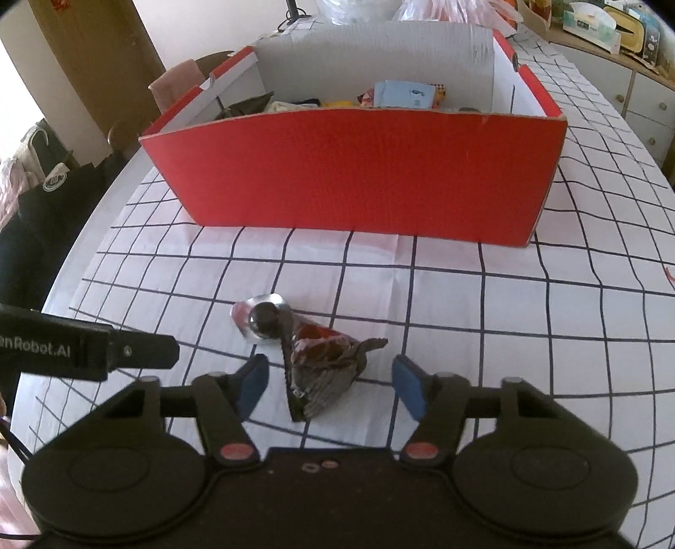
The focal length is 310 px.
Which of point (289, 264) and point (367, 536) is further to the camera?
point (289, 264)

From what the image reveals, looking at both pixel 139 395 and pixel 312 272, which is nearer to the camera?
pixel 139 395

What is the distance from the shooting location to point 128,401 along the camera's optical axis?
70 mm

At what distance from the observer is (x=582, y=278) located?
0.552 ft

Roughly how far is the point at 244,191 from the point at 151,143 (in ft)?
0.263

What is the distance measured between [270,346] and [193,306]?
0.251 feet

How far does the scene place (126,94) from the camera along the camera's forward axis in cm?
161.3

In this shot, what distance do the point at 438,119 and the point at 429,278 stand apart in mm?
102

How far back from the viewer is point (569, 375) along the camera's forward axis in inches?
5.58

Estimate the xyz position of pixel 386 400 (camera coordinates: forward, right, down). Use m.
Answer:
(0.163, 0.029, 0.062)

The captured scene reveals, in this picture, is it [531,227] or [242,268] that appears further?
[242,268]

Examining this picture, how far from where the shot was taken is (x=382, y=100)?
0.234 meters

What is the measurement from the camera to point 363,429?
6.18 inches

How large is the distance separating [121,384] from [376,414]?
19.6 centimetres

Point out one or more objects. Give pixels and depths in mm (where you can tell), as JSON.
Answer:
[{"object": "checked tablecloth", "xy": [485, 303], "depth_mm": 178}, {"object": "brown candy packet", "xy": [325, 372], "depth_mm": 133}, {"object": "cabinet", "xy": [645, 96]}, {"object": "foil-wrapped chocolate", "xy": [263, 322], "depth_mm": 193}]

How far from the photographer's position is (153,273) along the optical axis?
25.2cm

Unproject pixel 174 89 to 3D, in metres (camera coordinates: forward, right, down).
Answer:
(0.632, -0.417, -0.522)

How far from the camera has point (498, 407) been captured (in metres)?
0.074
